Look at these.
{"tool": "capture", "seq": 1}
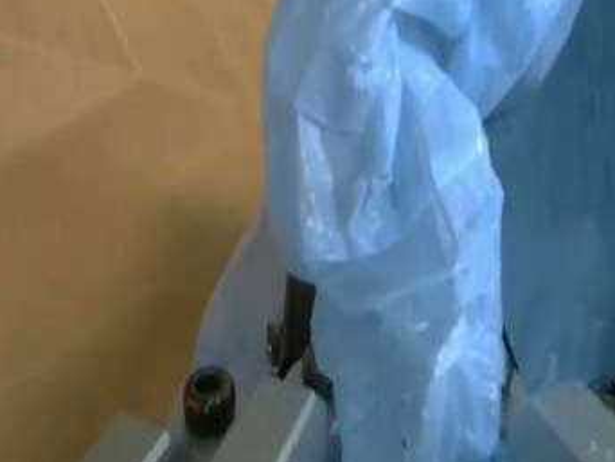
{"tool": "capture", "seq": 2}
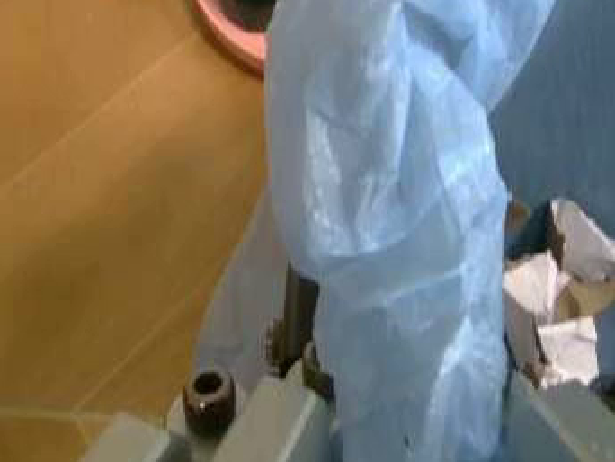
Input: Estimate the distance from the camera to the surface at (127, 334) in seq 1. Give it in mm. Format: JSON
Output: {"estimate_mm": 454}
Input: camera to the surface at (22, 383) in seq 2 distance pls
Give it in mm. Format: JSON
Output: {"estimate_mm": 402}
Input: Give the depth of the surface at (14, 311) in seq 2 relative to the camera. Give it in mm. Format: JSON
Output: {"estimate_mm": 417}
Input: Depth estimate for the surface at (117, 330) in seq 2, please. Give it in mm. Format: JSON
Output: {"estimate_mm": 420}
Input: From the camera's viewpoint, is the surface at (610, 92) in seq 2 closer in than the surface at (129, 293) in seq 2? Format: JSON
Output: {"estimate": true}
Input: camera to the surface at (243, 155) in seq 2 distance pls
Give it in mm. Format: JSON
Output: {"estimate_mm": 476}
